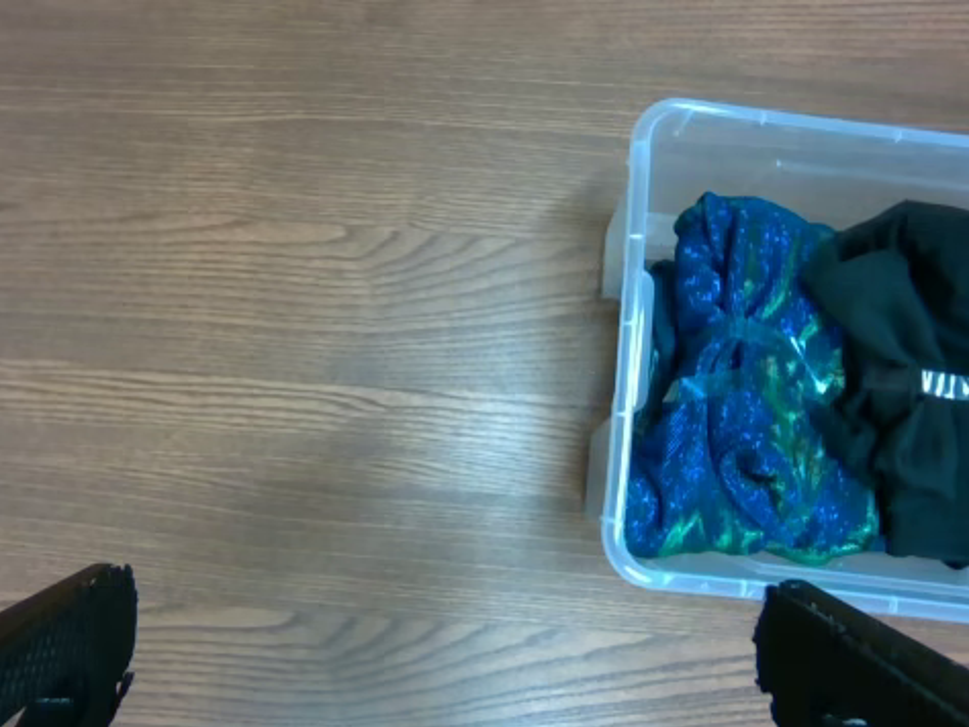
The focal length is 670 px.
Q1. Find the left/right offset of the container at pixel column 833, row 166 relative to the tips of the gripper.
A1. 240 millimetres right

Q2. Where is the container vertically relative to where my hand is pointing, in the wrist camera image?
A2. 4 millimetres up

Q3. Tool tip moves 160 millimetres along its heading. Still short of the container afterwards?
A3. Yes

